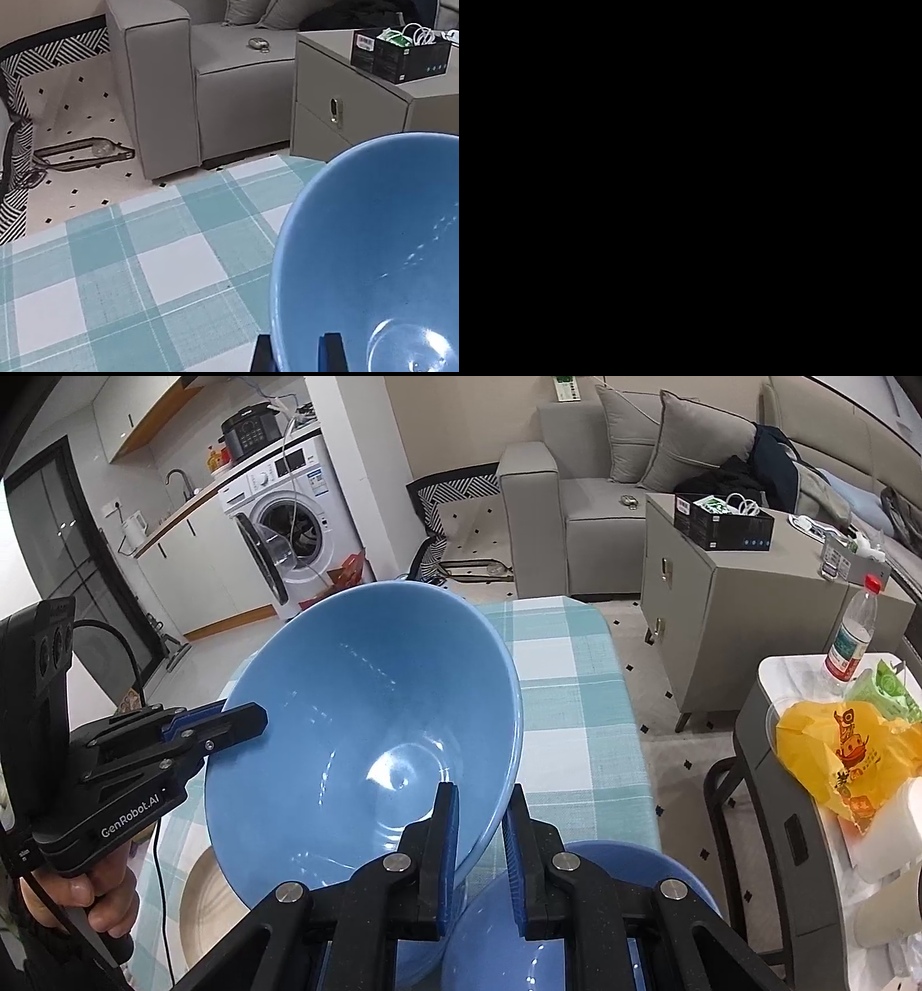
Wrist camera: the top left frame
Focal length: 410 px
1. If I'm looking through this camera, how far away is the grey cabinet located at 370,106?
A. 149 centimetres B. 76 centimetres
B. 76 centimetres
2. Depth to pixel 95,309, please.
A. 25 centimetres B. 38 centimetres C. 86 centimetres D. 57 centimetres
B. 38 centimetres
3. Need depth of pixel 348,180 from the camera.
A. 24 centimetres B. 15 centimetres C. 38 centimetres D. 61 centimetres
B. 15 centimetres
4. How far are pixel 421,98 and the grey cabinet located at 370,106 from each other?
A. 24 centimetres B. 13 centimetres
B. 13 centimetres
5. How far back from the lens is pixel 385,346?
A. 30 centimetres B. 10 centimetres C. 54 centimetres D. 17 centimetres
D. 17 centimetres
